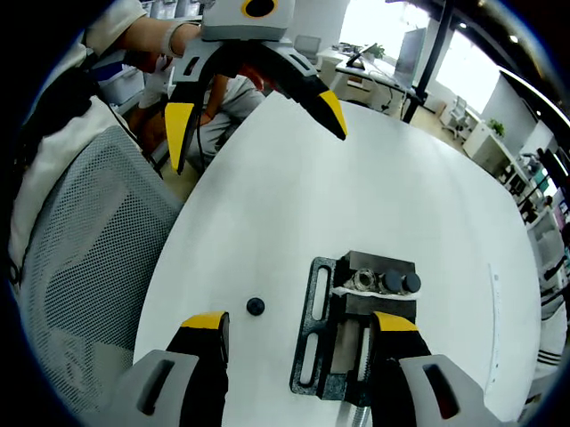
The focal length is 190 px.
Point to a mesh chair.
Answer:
(89, 230)

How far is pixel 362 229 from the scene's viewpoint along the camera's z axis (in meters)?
0.24

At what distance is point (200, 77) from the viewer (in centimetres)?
9.4

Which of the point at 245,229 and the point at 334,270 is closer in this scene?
the point at 334,270

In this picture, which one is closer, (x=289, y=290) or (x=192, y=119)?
(x=192, y=119)

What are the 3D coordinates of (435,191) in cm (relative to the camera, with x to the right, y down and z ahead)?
(29.0, -6.9, 30.6)

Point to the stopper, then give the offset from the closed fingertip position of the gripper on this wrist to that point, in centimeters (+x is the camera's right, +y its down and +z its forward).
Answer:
(255, 305), offset (-4.3, 1.8, 4.7)

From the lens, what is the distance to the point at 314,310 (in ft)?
0.59

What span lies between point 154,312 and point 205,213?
0.14m

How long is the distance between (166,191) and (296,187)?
7.27 inches

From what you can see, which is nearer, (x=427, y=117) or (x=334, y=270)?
(x=334, y=270)

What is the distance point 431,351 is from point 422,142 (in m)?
0.52

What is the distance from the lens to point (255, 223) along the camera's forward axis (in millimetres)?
227

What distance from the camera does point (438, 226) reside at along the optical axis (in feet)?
0.85

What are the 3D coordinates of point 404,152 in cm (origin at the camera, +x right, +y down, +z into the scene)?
(25.7, -16.9, 36.1)

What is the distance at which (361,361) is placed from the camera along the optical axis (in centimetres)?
13.5

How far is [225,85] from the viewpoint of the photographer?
76.5 cm

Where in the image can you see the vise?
(314, 337)

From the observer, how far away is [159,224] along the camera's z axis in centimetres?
21.7

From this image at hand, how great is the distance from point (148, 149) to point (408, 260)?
5.363 ft
